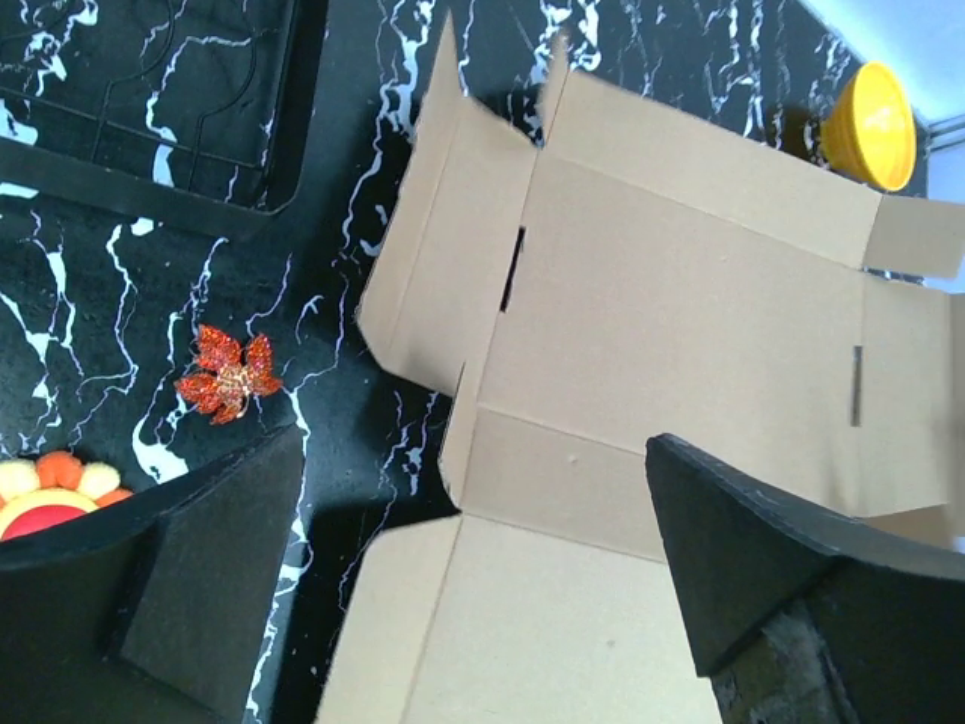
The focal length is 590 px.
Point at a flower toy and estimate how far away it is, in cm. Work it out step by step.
Pixel: (219, 391)
Edge pixels: (212, 423), (244, 348)
Apparent size = sqrt((244 - 212)**2 + (423 - 348)**2) = 82 px
Real size ~ 3.8 cm
Distance = focal length * real size / apparent size = 590 * 3.8 / 82 = 27.3 cm
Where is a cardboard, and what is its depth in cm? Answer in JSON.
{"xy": [624, 282], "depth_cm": 38.9}
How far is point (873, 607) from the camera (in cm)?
6.0
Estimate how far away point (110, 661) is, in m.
0.075
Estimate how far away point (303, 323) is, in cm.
30.2
